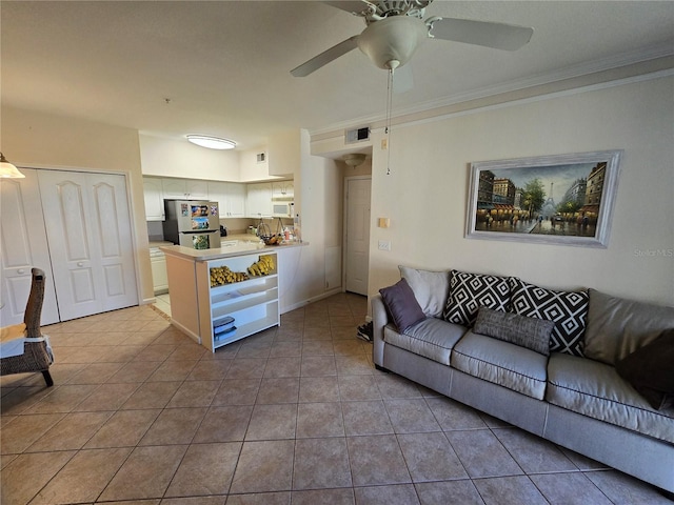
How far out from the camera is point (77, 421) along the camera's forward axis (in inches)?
76.7

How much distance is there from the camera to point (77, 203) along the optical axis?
3.56m

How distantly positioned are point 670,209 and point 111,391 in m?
4.49

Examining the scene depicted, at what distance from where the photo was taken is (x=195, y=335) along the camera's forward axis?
3070 mm

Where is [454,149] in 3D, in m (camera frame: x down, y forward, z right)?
(-1.04, 2.76, 1.19)

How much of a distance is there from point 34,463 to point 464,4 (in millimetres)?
3677

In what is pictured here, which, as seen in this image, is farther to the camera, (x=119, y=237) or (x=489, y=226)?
(x=119, y=237)

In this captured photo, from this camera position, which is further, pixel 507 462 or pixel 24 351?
pixel 24 351

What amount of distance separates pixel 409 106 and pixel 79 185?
14.0 ft

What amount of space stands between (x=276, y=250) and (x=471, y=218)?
7.30 ft

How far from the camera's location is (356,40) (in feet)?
4.30

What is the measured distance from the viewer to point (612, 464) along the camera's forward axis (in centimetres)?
157

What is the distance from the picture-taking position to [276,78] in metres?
2.36

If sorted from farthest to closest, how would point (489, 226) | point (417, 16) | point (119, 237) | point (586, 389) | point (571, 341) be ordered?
point (119, 237) → point (489, 226) → point (571, 341) → point (586, 389) → point (417, 16)

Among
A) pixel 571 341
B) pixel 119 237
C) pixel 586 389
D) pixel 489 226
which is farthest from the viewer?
pixel 119 237

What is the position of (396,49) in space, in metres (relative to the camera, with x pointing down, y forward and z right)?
(-0.92, 1.23, 0.27)

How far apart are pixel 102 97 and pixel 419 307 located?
381 cm

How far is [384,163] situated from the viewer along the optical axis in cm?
324

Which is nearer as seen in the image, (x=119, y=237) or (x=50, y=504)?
(x=50, y=504)

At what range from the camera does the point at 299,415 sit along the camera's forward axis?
203 cm

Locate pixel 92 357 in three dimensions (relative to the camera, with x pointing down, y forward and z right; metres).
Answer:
(1.07, 2.77, -2.50)

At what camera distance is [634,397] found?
1.53 meters

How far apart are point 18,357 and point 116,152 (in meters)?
2.82
